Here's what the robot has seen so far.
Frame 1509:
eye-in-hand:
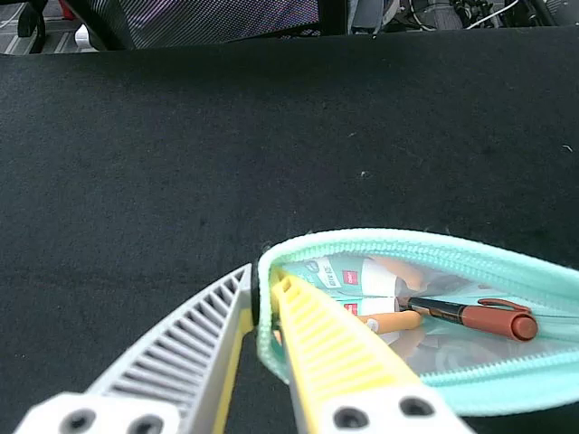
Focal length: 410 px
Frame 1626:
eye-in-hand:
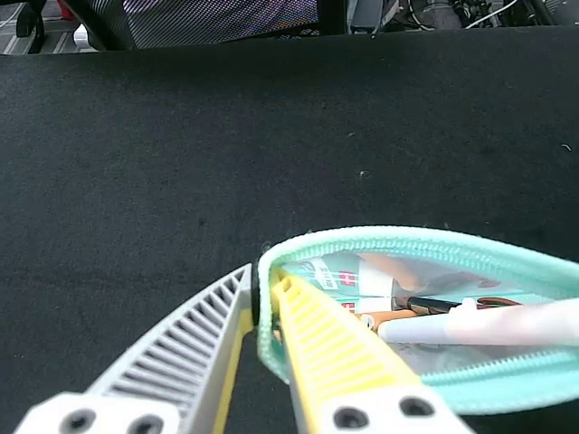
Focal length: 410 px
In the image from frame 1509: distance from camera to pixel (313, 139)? roughly 32.0 centimeters
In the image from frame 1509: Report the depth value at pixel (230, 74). roughly 34.8 centimeters
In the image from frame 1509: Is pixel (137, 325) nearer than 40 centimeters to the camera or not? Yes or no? yes
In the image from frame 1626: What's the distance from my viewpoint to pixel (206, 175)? roughly 31.6 centimeters
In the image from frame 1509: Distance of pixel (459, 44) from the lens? roughly 34.0 centimeters
